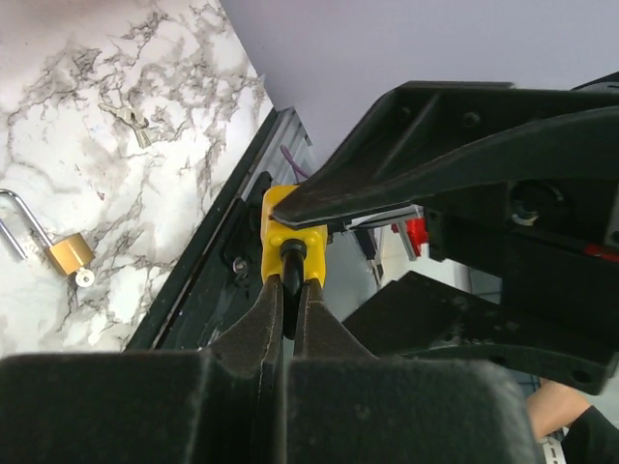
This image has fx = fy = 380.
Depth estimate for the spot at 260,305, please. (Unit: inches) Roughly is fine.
4 in
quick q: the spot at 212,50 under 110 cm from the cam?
yes
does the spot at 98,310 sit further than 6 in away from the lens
yes
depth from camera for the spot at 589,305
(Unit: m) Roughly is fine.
0.15 m
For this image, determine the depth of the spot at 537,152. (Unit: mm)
113 mm
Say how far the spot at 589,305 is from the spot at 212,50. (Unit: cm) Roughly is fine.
57 cm
